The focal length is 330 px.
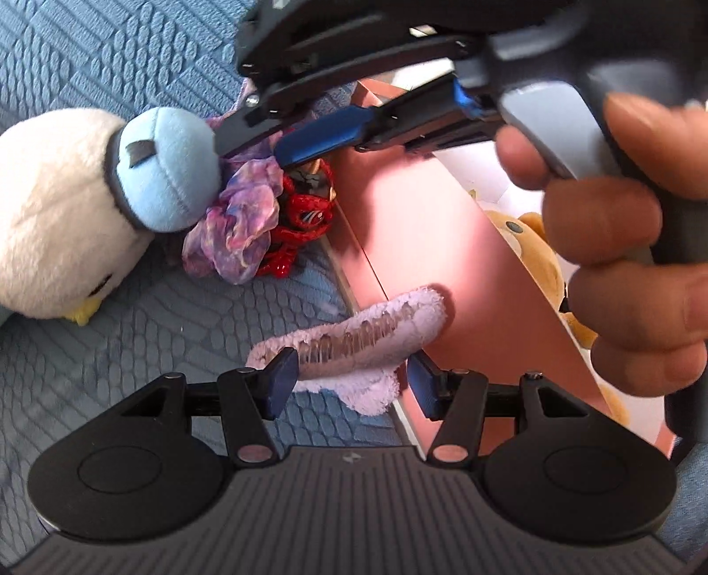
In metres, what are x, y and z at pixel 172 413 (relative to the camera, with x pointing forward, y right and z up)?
(0.071, -0.047, -0.035)

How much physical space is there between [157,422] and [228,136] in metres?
0.123

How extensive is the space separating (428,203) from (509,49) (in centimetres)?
10.9

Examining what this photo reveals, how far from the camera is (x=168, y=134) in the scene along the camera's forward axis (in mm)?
123

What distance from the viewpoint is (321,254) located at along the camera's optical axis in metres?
0.252

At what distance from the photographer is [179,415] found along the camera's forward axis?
0.071 m

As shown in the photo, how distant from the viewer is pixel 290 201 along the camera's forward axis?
0.197 meters

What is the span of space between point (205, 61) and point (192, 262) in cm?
13.3

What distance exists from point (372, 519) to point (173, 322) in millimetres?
166

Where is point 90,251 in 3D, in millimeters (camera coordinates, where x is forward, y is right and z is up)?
(123, -129, 13)

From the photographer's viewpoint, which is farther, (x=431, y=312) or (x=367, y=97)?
(x=367, y=97)

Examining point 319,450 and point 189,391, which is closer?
point 319,450

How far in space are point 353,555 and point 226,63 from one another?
0.803 ft

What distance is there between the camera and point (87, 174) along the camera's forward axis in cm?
10.8

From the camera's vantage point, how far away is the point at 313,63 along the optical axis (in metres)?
0.090

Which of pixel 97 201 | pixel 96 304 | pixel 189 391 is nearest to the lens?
pixel 189 391

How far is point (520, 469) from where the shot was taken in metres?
0.052

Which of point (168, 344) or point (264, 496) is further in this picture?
point (168, 344)

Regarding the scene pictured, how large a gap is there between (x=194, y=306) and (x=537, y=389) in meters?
0.179

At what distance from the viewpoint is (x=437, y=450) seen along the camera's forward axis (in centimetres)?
6.2

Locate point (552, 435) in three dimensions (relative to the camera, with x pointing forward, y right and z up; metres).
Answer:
(0.059, 0.044, -0.035)

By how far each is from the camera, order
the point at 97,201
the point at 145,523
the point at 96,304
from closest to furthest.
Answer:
the point at 145,523 < the point at 97,201 < the point at 96,304

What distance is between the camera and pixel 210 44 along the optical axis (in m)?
0.161
